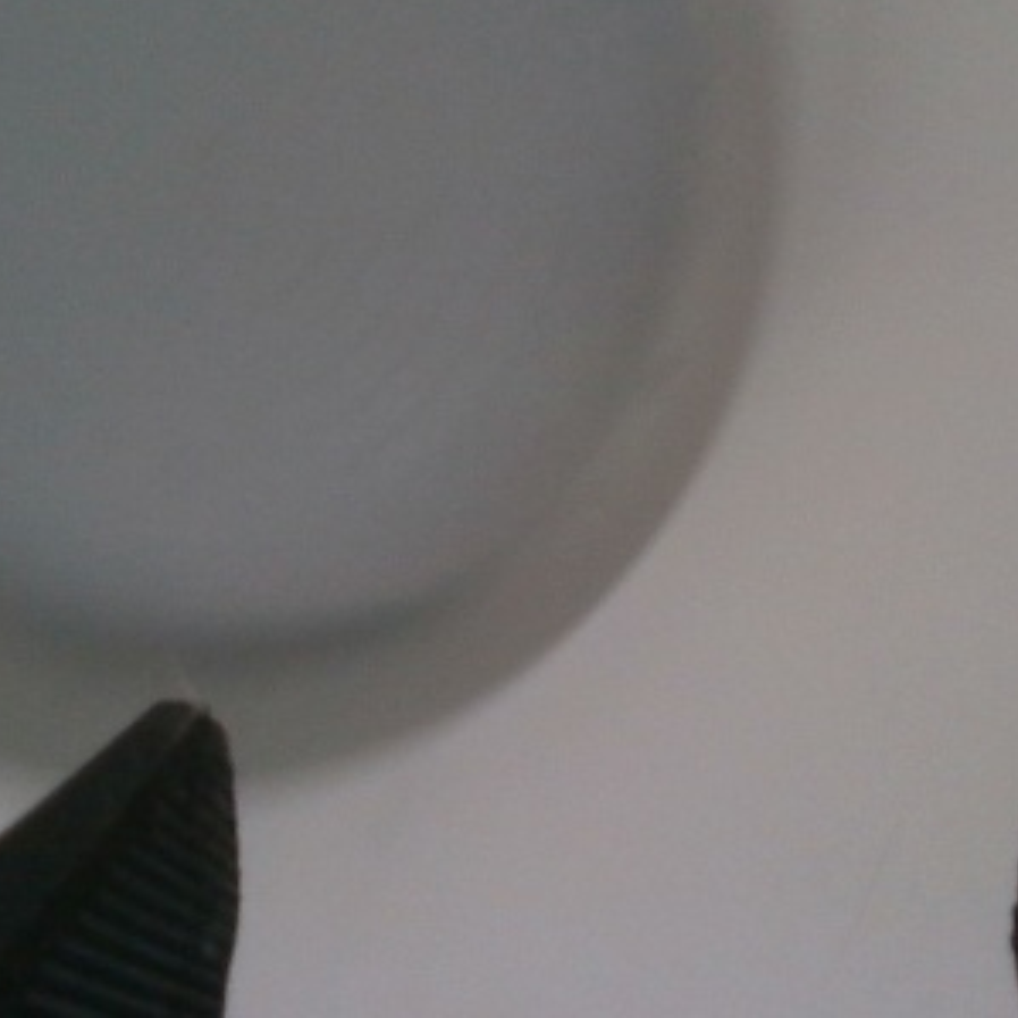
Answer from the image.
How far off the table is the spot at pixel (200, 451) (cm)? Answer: ~0.0 cm.
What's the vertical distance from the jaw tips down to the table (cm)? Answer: ~13.2 cm.
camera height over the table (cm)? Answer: ~24.9 cm.
